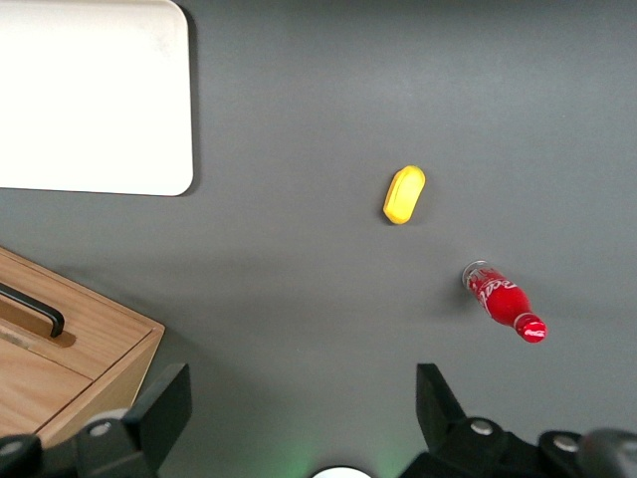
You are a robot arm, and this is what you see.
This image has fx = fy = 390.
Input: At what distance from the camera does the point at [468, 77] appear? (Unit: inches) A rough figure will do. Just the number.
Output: 21
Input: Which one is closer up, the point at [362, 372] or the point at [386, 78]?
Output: point at [386, 78]
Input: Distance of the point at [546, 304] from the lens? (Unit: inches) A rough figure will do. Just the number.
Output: 23
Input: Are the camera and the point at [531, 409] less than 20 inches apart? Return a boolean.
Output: False
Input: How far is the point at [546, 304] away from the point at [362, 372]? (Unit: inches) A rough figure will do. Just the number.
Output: 12
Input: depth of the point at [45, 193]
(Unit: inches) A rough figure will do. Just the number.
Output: 23
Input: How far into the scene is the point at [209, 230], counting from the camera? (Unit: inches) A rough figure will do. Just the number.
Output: 23
